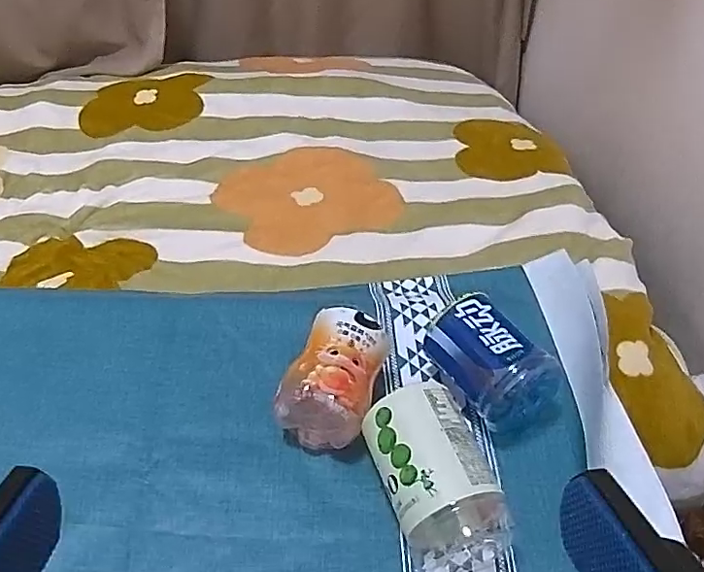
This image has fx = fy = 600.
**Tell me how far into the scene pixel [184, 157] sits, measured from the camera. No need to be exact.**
993 mm

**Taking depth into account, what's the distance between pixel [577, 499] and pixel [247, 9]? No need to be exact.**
1493 mm

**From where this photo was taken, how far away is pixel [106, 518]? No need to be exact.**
338 mm

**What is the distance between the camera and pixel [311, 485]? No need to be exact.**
371 mm

